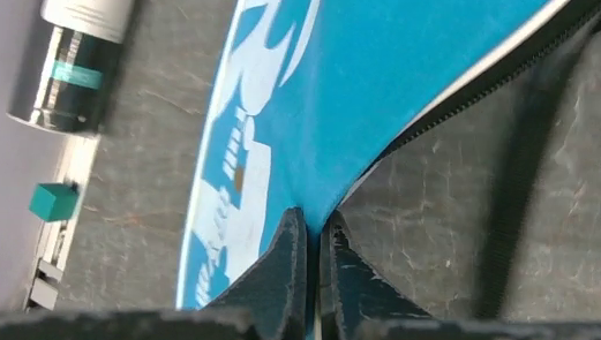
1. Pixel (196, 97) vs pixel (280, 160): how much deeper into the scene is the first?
It's 219 millimeters deeper.
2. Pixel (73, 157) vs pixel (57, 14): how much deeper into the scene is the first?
It's 76 millimeters deeper.
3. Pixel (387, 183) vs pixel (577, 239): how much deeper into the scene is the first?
It's 42 millimeters deeper.
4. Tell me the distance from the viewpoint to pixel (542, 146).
The depth is 283 millimeters.
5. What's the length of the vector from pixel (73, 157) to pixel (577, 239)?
Looks like 387 millimeters.
